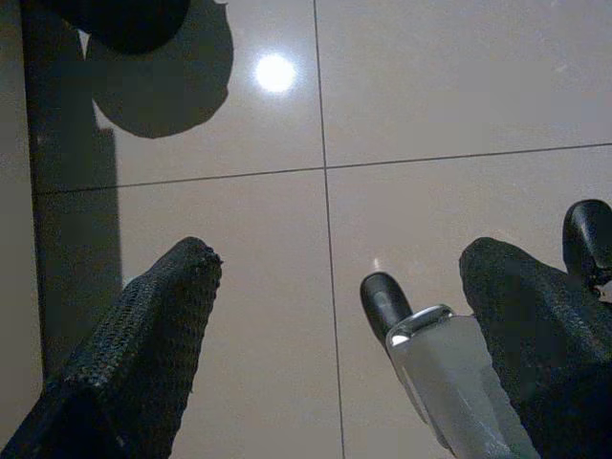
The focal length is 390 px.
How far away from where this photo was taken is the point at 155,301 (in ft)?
0.237

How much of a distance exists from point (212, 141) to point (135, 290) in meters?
0.654

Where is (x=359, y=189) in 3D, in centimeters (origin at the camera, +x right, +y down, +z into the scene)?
(8.5, -6.7, 66.2)

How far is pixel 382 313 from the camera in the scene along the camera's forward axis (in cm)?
61.7

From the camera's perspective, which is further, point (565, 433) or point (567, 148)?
point (567, 148)

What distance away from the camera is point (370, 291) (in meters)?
0.641

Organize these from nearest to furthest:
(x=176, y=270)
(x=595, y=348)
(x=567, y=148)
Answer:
(x=595, y=348), (x=176, y=270), (x=567, y=148)

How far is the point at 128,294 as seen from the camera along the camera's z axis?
0.075 m

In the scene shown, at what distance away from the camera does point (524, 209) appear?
63.6 cm

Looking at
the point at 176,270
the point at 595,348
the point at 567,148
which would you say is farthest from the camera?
the point at 567,148

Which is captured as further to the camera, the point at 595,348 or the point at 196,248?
the point at 196,248

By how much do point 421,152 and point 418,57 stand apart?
157 millimetres

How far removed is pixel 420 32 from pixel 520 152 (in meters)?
0.258

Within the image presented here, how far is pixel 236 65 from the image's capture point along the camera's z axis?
0.682m

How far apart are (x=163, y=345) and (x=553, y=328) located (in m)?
0.069

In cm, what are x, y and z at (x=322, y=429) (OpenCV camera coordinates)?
(2.4, 35.0, 67.7)

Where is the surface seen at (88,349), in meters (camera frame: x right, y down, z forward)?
(-0.036, 0.019, 0.063)

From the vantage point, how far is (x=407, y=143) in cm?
65.2

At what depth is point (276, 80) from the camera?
671 mm

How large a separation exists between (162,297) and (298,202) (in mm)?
608

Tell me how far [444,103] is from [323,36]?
0.234 meters

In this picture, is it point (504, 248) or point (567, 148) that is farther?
point (567, 148)

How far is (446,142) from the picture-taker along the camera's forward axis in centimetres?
64.5
